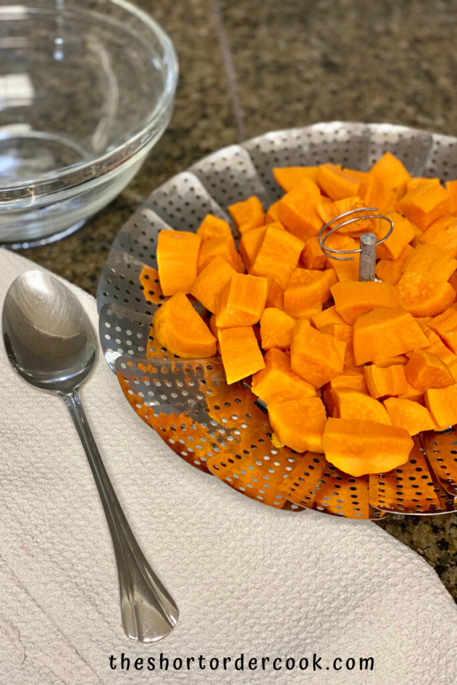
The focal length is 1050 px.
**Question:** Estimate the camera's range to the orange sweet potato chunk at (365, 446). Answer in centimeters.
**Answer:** 48.2

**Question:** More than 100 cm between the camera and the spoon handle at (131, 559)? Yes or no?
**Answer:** No

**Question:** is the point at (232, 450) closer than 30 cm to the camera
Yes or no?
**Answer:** No

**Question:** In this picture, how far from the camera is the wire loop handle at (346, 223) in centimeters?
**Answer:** 54.2

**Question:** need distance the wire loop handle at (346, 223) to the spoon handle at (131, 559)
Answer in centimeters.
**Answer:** 20.2

